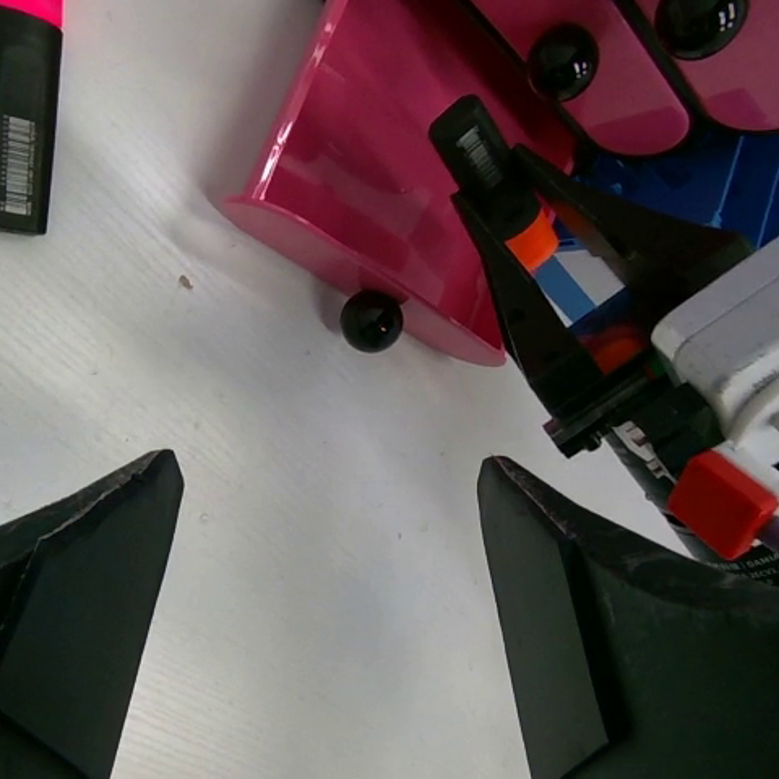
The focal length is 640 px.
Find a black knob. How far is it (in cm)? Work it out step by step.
Position in the image: (370, 317)
Endpoints: (341, 322), (403, 322)
Apparent span = 403 - 341 = 62 px
Real span ≈ 2.9 cm
Depth = focal length × real span / apparent span = 640 × 2.9 / 62 = 29.9 cm
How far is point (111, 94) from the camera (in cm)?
25.0
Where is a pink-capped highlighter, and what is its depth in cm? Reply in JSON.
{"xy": [17, 57], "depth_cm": 21.5}
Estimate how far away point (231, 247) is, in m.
0.288
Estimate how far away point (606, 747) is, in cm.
7.6
